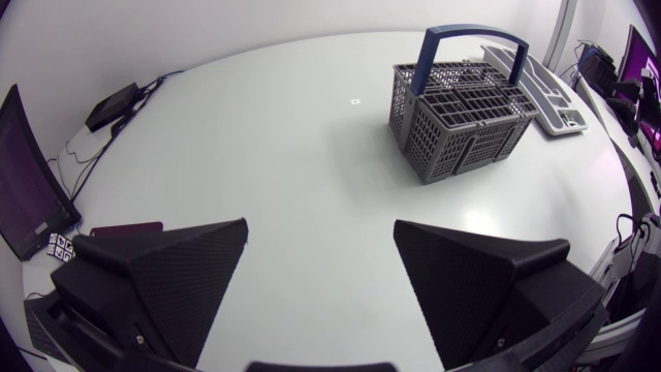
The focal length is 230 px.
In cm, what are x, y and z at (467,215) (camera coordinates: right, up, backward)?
(21.4, -6.9, -29.1)

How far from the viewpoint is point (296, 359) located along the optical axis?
0.671 feet

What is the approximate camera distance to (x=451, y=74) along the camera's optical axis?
0.299 m

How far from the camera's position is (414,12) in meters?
0.644

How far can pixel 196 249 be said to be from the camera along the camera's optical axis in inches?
2.70

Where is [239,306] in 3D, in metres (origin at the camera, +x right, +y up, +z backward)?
(-0.103, -0.174, -0.247)

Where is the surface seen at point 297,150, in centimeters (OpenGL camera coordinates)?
(-3.8, 3.1, -39.1)

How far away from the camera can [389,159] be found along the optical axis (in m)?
0.363

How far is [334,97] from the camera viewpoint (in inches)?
18.45

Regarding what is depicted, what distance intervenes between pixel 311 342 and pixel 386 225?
0.179 m

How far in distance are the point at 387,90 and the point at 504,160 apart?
0.931ft

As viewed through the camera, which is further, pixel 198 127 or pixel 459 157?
pixel 198 127

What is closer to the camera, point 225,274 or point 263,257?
point 225,274

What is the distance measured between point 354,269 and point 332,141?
0.703ft

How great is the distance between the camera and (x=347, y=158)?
1.219 feet

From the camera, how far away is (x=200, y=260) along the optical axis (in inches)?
2.77

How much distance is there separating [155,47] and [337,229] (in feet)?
2.620

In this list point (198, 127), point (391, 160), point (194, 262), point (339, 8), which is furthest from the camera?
point (339, 8)

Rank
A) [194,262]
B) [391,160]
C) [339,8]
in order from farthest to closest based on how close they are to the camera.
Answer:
[339,8]
[391,160]
[194,262]

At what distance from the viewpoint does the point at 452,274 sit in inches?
2.58

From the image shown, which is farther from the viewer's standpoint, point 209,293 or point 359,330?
point 359,330

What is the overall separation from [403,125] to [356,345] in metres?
0.306

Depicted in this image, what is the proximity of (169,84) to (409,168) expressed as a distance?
0.750 metres
